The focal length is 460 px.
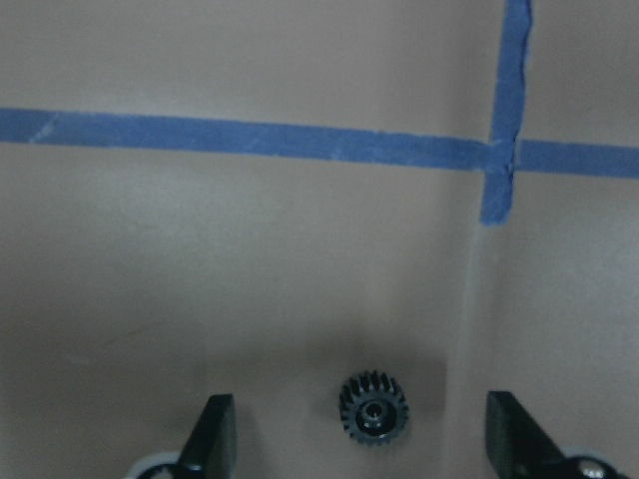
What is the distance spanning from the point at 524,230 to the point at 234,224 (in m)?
0.094

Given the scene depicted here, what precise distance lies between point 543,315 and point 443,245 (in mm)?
42

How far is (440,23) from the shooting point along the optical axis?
139 millimetres

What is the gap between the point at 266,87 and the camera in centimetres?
14.0

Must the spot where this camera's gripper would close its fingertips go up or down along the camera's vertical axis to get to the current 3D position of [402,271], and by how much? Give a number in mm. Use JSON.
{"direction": "up", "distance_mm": 48}

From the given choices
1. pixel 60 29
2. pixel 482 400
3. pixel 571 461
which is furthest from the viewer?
pixel 482 400

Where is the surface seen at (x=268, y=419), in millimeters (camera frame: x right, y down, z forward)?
(-18, 60, 156)

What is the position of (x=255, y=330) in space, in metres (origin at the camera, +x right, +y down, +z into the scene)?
(-0.022, 0.029, 0.151)

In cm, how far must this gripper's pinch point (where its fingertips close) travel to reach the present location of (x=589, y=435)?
8.3

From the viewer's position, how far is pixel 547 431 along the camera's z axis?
16.2 cm

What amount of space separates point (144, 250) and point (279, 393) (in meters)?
0.064

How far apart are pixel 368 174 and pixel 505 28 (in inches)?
2.37

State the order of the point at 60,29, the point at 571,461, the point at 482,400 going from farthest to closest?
the point at 482,400 → the point at 60,29 → the point at 571,461

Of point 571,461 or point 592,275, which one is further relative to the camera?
point 592,275

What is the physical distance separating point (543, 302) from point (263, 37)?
0.123m

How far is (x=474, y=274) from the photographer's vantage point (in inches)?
5.98

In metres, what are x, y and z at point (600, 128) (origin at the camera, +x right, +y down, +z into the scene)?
(0.088, -0.036, 0.147)

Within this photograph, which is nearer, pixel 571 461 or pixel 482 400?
pixel 571 461

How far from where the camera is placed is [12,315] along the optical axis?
0.147 m

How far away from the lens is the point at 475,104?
14.3cm

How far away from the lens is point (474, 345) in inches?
6.13

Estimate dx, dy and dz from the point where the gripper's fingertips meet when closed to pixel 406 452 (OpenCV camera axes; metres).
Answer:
(0.017, 0.016, 0.000)

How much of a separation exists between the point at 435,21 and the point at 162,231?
0.105 m

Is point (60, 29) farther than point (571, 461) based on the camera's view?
Yes

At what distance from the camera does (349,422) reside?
0.147m

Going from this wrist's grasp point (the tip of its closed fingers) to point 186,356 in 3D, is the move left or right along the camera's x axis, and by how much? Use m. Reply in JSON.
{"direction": "left", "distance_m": 0.057}

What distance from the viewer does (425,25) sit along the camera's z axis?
13.9 cm
